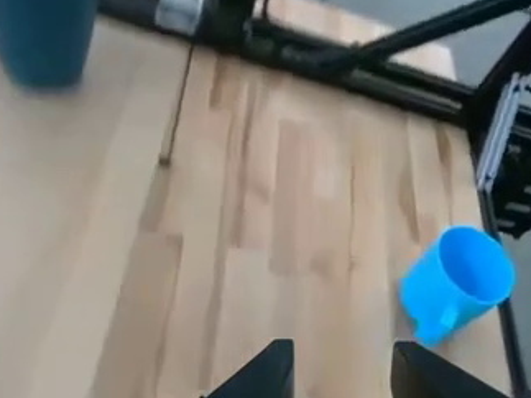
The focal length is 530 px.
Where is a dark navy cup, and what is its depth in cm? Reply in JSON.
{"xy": [38, 2], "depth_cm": 30.4}
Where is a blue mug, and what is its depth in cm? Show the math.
Location: (451, 305)
Endpoints: (406, 309), (501, 248)
Span in pixels = sqrt((501 - 406)^2 + (309 - 248)^2) = 113 px
Physical span: about 11.4 cm
Distance = focal length * physical span / span in pixels = 530 * 11.4 / 113 = 53.5 cm
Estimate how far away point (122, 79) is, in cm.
40.4
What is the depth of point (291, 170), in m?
0.620
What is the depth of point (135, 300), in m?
0.481
